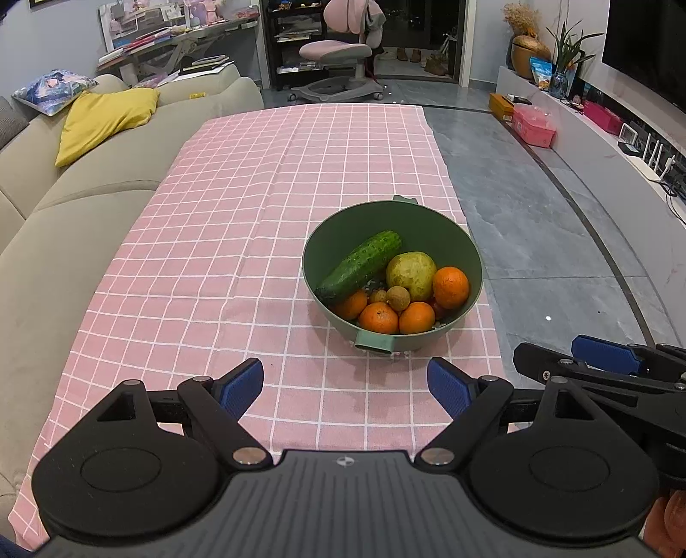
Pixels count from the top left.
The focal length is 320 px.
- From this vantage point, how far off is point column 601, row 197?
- 117.6 centimetres
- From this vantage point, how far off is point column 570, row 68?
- 129.4 centimetres
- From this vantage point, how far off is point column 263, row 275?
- 42.9 centimetres
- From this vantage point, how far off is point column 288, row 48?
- 209.3 centimetres
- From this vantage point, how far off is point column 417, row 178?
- 57.2 centimetres
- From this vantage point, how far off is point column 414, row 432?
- 29.2 centimetres
